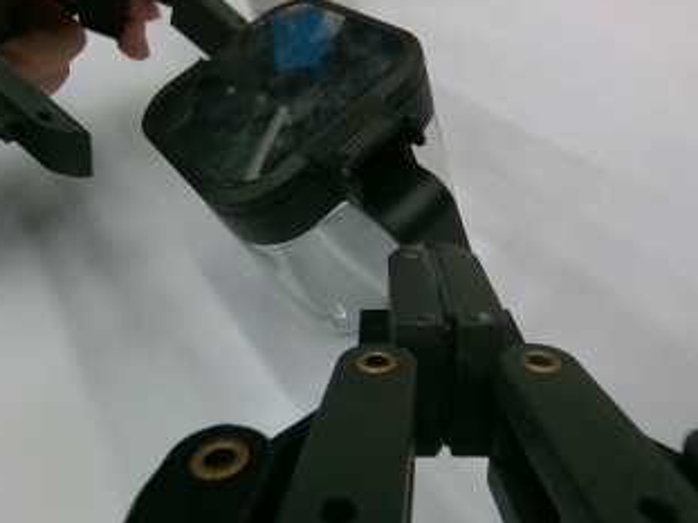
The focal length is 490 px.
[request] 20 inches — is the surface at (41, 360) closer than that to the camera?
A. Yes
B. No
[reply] A
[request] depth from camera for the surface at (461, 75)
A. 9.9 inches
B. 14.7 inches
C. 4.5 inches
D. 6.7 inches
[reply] A
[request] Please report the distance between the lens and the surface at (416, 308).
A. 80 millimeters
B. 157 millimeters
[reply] A
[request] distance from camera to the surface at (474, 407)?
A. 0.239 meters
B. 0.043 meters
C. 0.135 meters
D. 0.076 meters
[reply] D
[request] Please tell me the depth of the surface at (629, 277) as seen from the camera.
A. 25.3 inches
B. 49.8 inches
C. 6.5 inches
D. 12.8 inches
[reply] C
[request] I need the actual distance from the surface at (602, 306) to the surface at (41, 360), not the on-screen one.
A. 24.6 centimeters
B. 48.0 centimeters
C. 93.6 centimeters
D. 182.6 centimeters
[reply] A
